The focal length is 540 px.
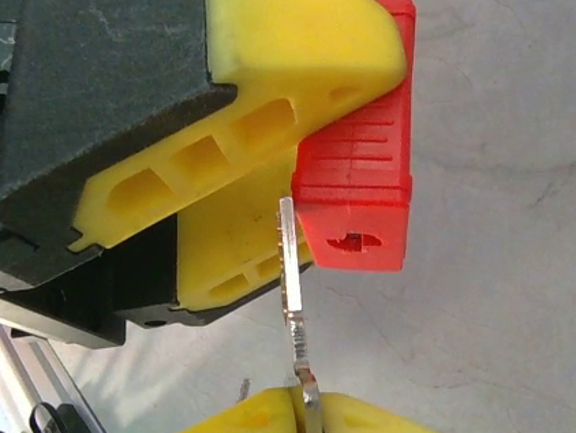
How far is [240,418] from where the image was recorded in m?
0.08

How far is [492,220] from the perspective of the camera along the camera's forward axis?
14.09 inches

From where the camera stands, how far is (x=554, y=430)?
0.969 ft

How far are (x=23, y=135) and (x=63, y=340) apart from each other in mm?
70

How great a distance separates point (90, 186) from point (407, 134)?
0.173 feet

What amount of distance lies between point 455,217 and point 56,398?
17.12 inches

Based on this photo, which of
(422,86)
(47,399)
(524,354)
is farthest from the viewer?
(47,399)

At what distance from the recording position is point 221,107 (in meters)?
0.08

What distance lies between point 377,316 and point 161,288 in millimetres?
275

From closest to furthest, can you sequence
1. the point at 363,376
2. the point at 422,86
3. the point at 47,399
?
the point at 363,376 → the point at 422,86 → the point at 47,399

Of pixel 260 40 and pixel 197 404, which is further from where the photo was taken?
pixel 197 404

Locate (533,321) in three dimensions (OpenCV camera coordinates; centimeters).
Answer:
(14.9, 6.4, 32.2)

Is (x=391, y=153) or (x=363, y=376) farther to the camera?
(x=363, y=376)

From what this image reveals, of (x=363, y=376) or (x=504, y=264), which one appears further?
(x=363, y=376)

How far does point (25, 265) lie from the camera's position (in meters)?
0.09

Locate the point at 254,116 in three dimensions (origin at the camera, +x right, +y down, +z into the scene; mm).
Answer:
(-5, -17, 90)

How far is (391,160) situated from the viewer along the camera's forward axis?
0.09m

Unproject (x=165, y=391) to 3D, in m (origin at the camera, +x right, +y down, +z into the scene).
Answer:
(-0.107, 0.153, 0.469)

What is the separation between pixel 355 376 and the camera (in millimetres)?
375

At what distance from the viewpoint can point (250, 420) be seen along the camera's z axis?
0.08 m

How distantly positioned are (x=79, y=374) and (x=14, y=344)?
137 mm

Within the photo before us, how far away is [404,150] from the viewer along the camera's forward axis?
0.303 ft

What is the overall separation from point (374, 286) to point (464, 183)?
3.84 inches
